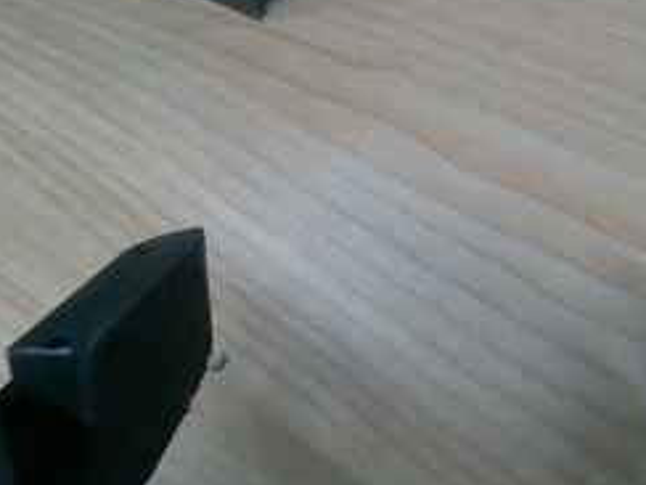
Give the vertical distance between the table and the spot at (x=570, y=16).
around 0.00 m
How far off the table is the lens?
around 0.11 m
